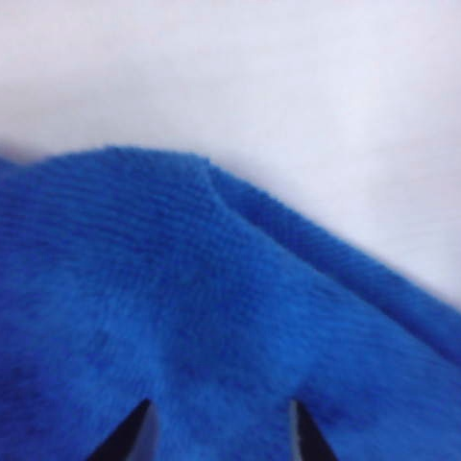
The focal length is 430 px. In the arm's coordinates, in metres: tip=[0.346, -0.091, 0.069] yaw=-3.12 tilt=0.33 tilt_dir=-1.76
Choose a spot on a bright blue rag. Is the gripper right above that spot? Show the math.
Bright blue rag: at (123, 276)
Where the gripper would land: (224, 360)
Error right in the picture: about -0.027 m
Error up in the picture: about 0.023 m
Picture right, in the arm's axes = (cos(yaw), sin(yaw)) = (cos(-3.12), sin(-3.12)) = (-1.000, -0.022)
Picture up, in the arm's axes = (-sin(yaw), cos(yaw)) = (0.022, -1.000)
Move = error right * picture right + error up * picture up = -0.027 * (-1.000, -0.022) + 0.023 * (0.022, -1.000) = (0.028, -0.022) m
Goal = tip + move = (0.346, -0.091) + (0.028, -0.022) = (0.374, -0.113) m
Length of the move = sqrt(0.028^2 + (-0.022)^2) = 0.036 m
Lined up (within 0.02 m)? 0.036 >= 0.02, so no
